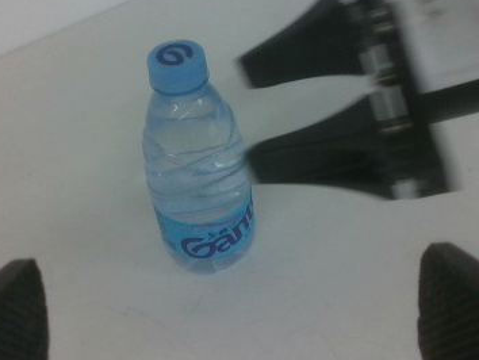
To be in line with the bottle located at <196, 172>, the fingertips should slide 1.6 cm to the left.
